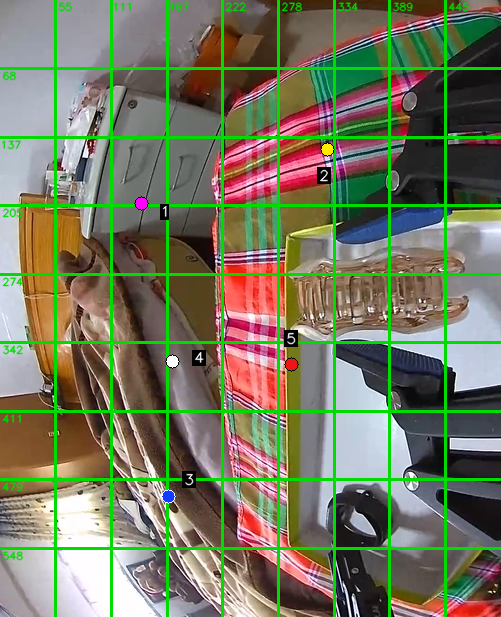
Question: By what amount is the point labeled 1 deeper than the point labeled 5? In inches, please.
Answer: 19.5

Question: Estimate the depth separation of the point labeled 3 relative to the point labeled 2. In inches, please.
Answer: 18.7

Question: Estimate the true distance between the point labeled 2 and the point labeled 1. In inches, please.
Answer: 25.2

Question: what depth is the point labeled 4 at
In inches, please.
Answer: 20.3

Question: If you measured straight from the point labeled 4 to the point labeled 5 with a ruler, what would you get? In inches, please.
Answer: 15.6

